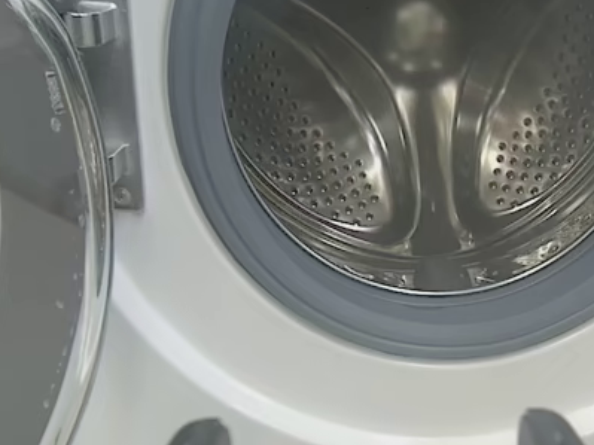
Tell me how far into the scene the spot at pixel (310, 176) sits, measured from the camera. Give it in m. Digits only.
0.466
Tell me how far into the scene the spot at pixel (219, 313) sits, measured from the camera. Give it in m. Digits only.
0.487
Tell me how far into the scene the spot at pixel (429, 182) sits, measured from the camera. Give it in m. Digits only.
0.470
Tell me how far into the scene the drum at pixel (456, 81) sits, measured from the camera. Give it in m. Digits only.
0.443
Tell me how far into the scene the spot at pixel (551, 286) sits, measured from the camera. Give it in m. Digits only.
0.474
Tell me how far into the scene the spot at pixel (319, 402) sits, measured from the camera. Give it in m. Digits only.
0.516
